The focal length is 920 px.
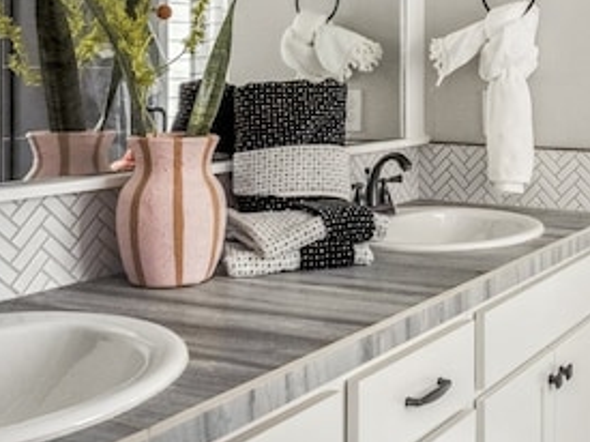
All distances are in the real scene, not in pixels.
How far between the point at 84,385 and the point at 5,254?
0.31 metres

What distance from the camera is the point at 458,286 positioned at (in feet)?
4.78

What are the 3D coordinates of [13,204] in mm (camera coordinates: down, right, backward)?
(-28, -410, -1429)

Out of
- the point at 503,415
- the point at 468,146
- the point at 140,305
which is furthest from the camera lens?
the point at 468,146

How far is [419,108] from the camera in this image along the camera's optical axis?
2392mm

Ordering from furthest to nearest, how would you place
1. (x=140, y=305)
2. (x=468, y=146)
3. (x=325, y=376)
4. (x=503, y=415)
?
(x=468, y=146) → (x=503, y=415) → (x=140, y=305) → (x=325, y=376)

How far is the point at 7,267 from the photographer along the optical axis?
143 centimetres

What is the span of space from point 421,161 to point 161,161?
1.09 meters

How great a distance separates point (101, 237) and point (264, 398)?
24.3 inches

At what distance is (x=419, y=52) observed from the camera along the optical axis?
7.78ft

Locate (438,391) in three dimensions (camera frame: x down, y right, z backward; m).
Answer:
(0.26, 0.22, -1.41)

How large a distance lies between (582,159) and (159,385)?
146 cm

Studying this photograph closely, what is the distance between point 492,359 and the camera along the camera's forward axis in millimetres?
1588

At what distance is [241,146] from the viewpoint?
1748 mm

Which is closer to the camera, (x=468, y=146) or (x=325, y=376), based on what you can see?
(x=325, y=376)

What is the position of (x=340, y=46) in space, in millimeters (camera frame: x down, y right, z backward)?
(-416, 106, -2162)

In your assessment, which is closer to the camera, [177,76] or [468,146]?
[177,76]

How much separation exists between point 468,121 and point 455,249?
0.73m

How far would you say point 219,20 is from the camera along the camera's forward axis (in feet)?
5.73

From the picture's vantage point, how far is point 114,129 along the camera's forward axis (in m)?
1.56

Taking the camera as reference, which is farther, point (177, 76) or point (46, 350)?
point (177, 76)

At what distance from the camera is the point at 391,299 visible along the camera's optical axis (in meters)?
1.38

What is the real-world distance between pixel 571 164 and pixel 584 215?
137mm
